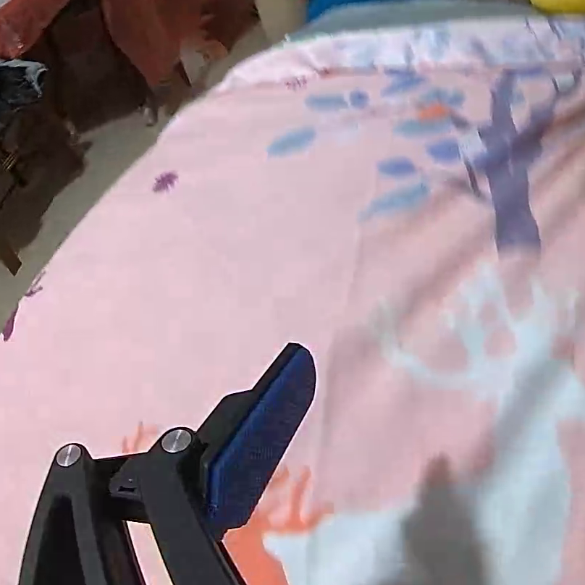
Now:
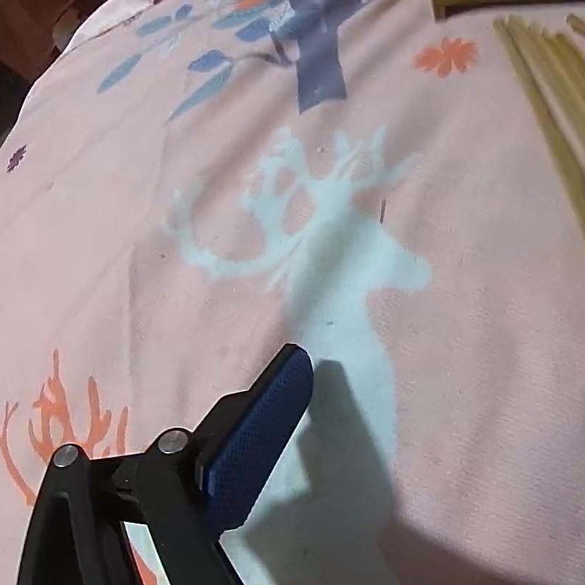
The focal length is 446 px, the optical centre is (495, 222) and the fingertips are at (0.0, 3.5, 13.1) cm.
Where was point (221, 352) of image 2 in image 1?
[425, 447]
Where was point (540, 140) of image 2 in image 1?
out of view
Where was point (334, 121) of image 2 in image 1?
[530, 269]
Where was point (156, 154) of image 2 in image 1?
[349, 248]
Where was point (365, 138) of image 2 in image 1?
[560, 295]
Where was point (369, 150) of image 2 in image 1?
[565, 308]
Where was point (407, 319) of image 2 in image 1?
out of view
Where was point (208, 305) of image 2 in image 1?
[411, 405]
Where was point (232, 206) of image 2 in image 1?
[436, 323]
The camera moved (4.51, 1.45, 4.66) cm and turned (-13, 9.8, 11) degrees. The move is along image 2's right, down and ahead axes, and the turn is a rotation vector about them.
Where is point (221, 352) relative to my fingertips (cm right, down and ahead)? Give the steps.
In image 1: (425, 447)
Lens distortion: too large to triangulate
Estimated depth ≈ 11.6 cm
Right of the camera ≈ -8.5 cm
Down from the camera ≈ 4.1 cm
From the fingertips = (right, down, depth) − fingertips = (-8.5, 4.1, 11.6) − (0.0, 3.5, 13.1) = (-8.5, 0.6, -1.5) cm
Between the fingers? no
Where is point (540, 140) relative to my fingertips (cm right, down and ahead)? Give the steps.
In image 1: out of view, so can't triangulate
Estimated depth ≈ 16.5 cm
Right of the camera = (x − centre x) × depth / focal length = (540 − 495) × 16.5 / 446 = 1.7 cm
Down from the camera = (y − centre y) × depth / focal length = (140 − 222) × 16.5 / 446 = -3.0 cm
From the fingertips = (right, down, depth) − fingertips = (1.7, -3.0, 16.5) − (0.0, 3.5, 13.1) = (1.7, -6.5, 3.4) cm
Between the fingers? no
